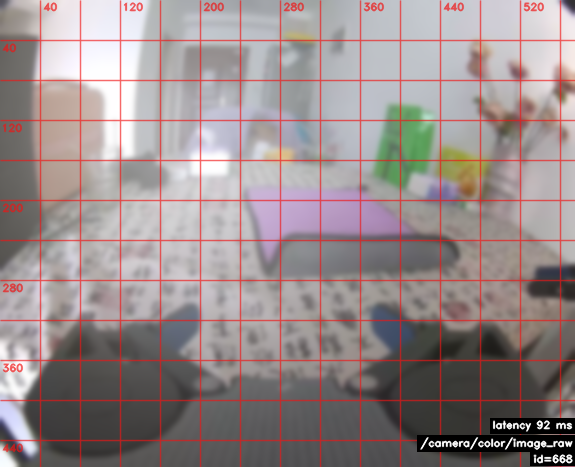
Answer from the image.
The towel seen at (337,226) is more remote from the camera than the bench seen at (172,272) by 16.4 centimetres.
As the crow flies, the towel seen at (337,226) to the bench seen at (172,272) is 27.4 centimetres.
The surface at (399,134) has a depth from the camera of 77.8 centimetres.
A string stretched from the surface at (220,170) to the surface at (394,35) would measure 153.4 centimetres.
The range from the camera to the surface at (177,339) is 10.3 centimetres.
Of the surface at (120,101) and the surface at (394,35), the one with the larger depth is the surface at (120,101).
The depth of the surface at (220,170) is 64.5 centimetres.
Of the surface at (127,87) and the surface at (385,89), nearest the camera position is the surface at (385,89).
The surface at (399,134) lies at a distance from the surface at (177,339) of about 88.6 centimetres.
